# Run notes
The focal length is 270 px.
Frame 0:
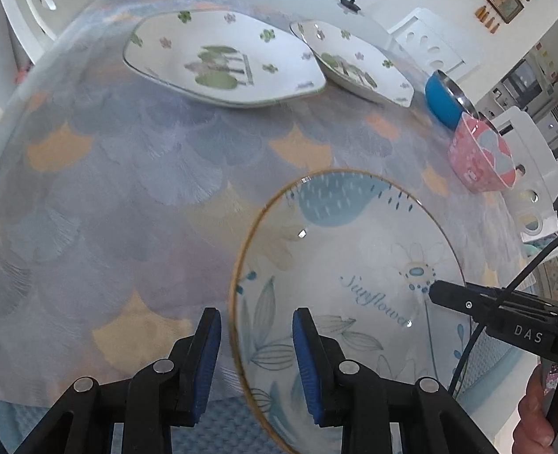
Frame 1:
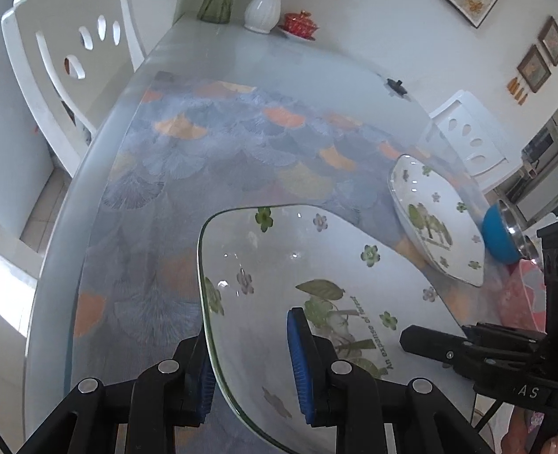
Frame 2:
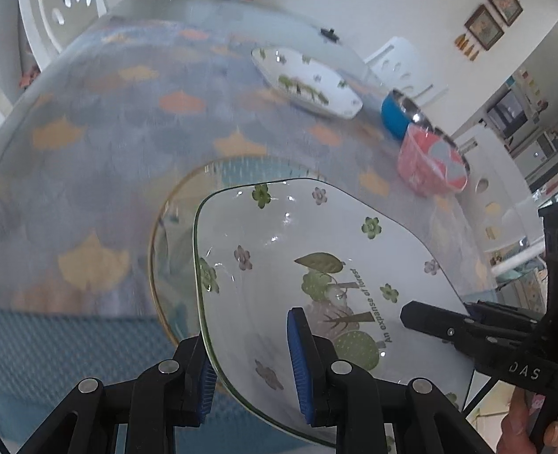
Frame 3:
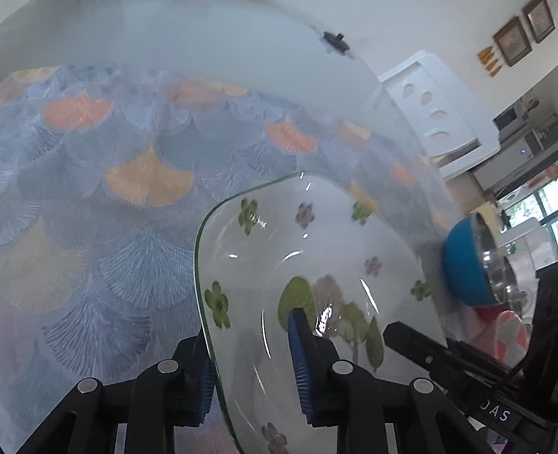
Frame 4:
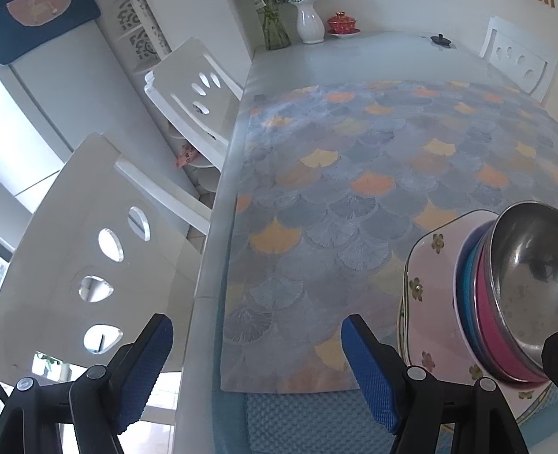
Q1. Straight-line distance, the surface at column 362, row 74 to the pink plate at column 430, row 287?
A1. 21 inches

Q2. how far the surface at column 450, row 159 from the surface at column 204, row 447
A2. 18 inches

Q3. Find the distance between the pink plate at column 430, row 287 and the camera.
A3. 8 inches

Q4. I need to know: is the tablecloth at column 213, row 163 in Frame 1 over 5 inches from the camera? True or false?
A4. True

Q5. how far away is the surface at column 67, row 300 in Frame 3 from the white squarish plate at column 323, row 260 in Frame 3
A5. 6 inches

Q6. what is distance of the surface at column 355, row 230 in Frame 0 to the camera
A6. 7 inches

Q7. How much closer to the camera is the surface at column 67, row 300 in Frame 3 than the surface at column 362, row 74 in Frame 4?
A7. 18 inches

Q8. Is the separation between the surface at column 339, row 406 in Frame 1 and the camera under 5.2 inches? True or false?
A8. True

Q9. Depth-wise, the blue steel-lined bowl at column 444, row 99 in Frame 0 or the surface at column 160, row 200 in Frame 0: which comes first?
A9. The surface at column 160, row 200 in Frame 0

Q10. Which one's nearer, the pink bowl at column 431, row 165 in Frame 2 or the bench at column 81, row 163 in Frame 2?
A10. The bench

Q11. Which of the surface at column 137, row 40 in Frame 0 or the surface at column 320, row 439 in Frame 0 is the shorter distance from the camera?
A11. The surface at column 320, row 439 in Frame 0

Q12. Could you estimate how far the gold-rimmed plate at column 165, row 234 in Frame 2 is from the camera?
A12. 6 inches

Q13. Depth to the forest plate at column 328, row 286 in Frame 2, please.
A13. 7 inches

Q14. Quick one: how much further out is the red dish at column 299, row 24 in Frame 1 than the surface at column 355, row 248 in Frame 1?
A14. 16 inches

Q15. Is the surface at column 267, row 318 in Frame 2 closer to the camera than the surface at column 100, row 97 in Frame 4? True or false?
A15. True

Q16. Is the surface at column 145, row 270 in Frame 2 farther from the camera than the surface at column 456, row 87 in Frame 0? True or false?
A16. False

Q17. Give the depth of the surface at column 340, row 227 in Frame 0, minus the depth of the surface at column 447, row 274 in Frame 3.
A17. -4 inches

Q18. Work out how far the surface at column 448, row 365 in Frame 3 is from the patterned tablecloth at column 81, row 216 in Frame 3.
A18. 9 inches

